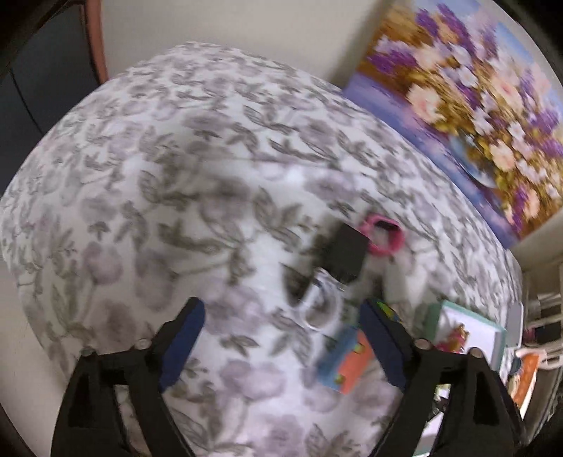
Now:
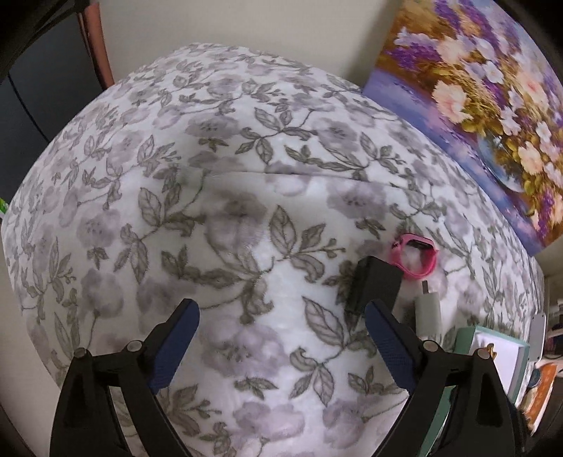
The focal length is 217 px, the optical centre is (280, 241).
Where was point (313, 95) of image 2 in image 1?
[297, 95]
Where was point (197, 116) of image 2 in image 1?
[192, 111]
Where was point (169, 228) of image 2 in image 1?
[166, 204]
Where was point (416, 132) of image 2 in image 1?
[391, 131]
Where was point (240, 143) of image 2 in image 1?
[230, 135]
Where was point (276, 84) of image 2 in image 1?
[264, 85]
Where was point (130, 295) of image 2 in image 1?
[129, 262]
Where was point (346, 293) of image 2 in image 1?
[319, 263]
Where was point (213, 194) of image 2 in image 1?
[206, 177]
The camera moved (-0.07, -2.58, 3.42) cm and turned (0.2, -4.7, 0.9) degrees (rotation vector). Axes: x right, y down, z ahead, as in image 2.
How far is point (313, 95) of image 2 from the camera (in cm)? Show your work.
Match in image 1: (297, 95)
Lens distortion: too large to triangulate
Depth by eye ≈ 29.3 cm
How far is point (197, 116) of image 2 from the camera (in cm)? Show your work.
Match in image 1: (192, 111)
Lens distortion: too large to triangulate
Depth by eye ≈ 25.0 cm
